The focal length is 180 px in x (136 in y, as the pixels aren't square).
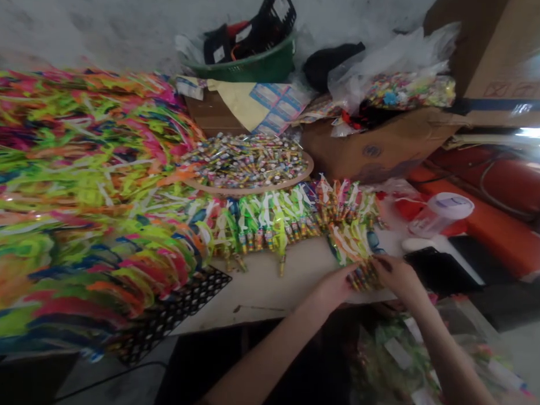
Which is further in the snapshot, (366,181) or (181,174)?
(366,181)

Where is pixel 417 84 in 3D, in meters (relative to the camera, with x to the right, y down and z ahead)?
(0.339, -0.367, 0.351)

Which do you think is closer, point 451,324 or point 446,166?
point 451,324

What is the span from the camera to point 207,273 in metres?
0.424

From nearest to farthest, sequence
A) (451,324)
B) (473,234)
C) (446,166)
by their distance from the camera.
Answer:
(473,234), (451,324), (446,166)

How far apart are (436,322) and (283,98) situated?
0.814 meters

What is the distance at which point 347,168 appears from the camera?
51.0cm

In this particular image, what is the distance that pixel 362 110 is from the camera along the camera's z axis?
18.57 inches

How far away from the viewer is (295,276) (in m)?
0.411

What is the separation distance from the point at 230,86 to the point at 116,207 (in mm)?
563

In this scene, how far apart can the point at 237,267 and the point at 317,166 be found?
488 mm

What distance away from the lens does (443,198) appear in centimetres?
32.4

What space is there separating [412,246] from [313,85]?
724mm

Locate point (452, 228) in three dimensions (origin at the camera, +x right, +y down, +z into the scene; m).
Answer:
(0.524, 0.103, 0.414)

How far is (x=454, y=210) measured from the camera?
296 millimetres

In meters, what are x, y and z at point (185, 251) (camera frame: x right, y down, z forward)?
(-0.125, 0.102, 0.330)

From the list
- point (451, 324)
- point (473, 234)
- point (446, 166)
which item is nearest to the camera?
point (473, 234)

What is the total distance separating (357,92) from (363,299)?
0.633 m

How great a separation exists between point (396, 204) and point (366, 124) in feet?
1.106

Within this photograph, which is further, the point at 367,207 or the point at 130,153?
the point at 130,153

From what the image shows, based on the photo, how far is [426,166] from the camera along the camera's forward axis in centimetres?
66.8

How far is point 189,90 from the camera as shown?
584 millimetres

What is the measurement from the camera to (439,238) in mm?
404
